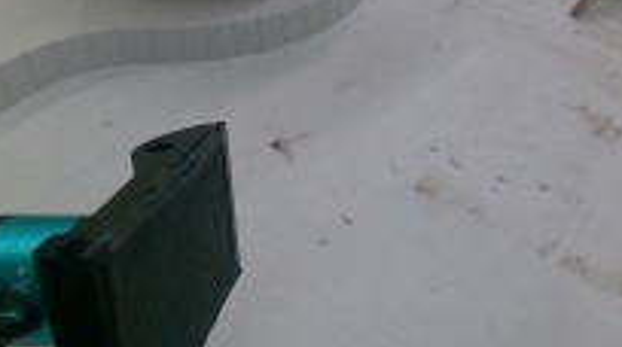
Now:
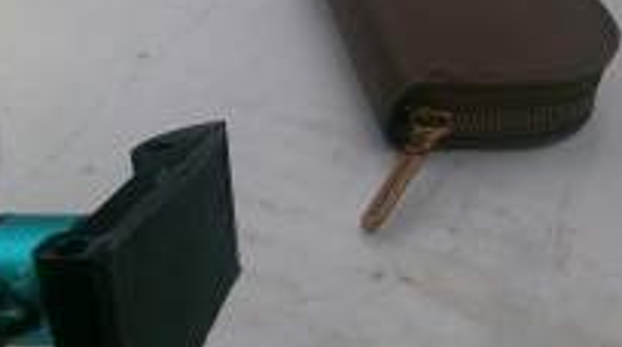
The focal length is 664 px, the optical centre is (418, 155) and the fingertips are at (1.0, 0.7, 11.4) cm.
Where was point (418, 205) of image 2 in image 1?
[603, 11]
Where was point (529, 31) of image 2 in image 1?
out of view
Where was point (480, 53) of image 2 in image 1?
out of view
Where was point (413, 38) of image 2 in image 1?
out of view
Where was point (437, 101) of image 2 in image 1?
out of view
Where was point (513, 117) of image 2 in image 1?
out of view
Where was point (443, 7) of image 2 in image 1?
out of view
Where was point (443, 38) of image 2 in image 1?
out of view
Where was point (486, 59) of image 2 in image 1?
out of view
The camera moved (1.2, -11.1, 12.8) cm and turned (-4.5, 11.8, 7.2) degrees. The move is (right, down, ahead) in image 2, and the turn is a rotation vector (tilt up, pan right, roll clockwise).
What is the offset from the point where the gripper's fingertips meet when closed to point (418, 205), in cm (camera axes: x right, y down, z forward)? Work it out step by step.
Match in image 1: (603, 11)
Lens distortion: small
Corrected for the turn = (603, 11) rotated by (4.5, -11.8, -7.2) degrees = (442, -53)
Shift in y = -53 - 205 = -258 px
Pixels from centre = -53 - 155 = -208 px
Depth = (focal length * move down - pixels from centre * move ahead) / shift = (664 * (-11.1) - (-208) * 12.8) / (-258) = (-7370.4 - (-2662.4)) / (-258) = -4708 / (-258) = 18.2 cm
Right of the camera = (x - centre x) * depth / focal length = (418 - 418) * 18.2 / 664 = 0.0 cm
Down from the camera = (y - centre y) * depth / focal length = (205 - 155) * 18.2 / 664 = 1.4 cm
Offset = (right, down, depth) - fingertips = (0.0, 1.4, 18.2) - (1.0, 0.7, 11.4) = (-1.0, 0.7, 6.8) cm
Between the fingers? no
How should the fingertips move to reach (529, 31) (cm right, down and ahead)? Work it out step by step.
Match in image 1: out of view, so can't triangulate
Estimated depth: about 19.9 cm
Right of the camera = (x - centre x) * depth / focal length = (529 - 418) * 19.9 / 664 = 3.3 cm
Down from the camera = (y - centre y) * depth / focal length = (31 - 155) * 19.9 / 664 = -3.7 cm
Offset = (right, down, depth) - fingertips = (3.3, -3.7, 19.9) - (1.0, 0.7, 11.4) = (2.3, -4.4, 8.5) cm
Between the fingers? no
